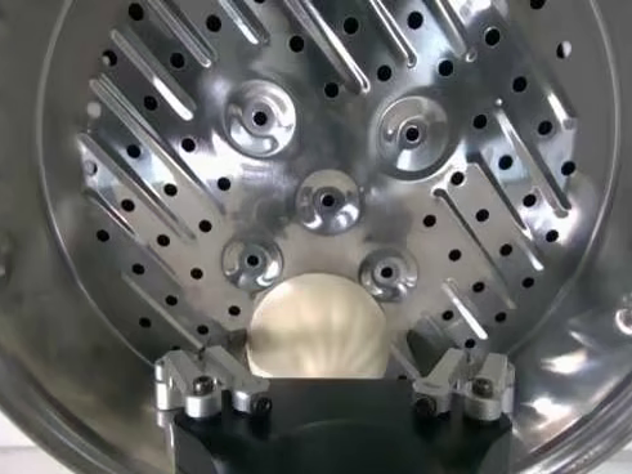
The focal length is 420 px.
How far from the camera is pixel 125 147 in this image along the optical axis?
0.666 ft

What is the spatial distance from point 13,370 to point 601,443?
0.814 feet

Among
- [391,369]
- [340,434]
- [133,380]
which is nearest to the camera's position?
[340,434]

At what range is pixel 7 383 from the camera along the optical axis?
0.17m

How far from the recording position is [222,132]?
20.1cm

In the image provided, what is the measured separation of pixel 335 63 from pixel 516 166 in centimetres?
10.2

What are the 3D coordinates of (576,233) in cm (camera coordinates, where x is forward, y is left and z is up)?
(22.0, -13.5, 0.2)

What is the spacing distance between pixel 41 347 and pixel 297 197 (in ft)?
0.46

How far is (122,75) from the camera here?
191 mm

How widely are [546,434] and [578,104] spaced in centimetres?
15.2

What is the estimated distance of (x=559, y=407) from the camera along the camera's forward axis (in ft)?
0.65

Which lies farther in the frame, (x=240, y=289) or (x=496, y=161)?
(x=240, y=289)

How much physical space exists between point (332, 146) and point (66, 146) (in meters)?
0.13

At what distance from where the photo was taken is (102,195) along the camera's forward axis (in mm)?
212

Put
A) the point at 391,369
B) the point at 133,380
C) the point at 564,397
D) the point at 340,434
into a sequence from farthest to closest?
the point at 391,369, the point at 133,380, the point at 564,397, the point at 340,434

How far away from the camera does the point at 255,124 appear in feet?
0.66

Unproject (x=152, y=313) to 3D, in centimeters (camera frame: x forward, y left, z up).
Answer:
(23.8, 9.3, -4.4)

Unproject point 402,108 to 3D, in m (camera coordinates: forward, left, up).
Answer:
(0.199, -0.040, 0.060)

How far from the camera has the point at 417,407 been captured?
149mm

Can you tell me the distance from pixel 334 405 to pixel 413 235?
105 millimetres

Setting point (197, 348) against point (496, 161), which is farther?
point (197, 348)

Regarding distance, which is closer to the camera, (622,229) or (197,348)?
(622,229)

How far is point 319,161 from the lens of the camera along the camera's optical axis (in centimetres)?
20.7
